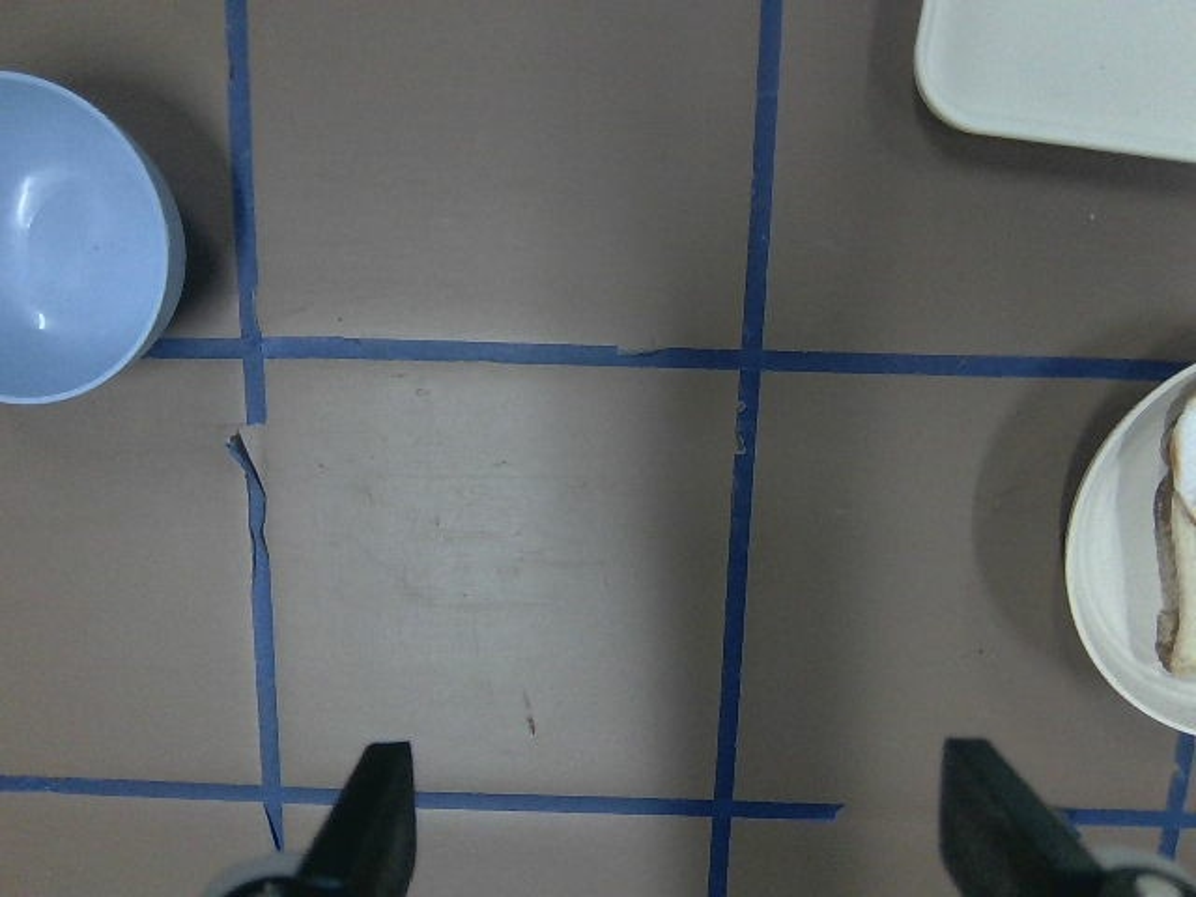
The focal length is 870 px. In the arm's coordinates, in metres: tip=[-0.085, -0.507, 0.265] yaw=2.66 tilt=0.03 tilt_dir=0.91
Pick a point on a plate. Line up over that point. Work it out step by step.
Plate: pixel (1114, 580)
Spot straight below the gripper: (634, 488)
Error right in the image ≈ 0.239 m
Error up in the image ≈ -0.050 m
Image right, in the arm's axes = (cos(yaw), sin(yaw)) = (cos(2.66), sin(2.66)) = (-0.886, 0.463)
Image up, in the arm's axes = (-sin(yaw), cos(yaw)) = (-0.463, -0.886)
Move = error right * image right + error up * image up = 0.239 * (-0.886, 0.463) + (-0.050) * (-0.463, -0.886) = (-0.189, 0.155) m
New position = tip + move = (-0.085, -0.507) + (-0.189, 0.155) = (-0.274, -0.352) m
Distance to move = sqrt((-0.189)^2 + 0.155^2) = 0.244 m
Lined up to begin with (within 0.02 m)? 0.244 >= 0.02, so no
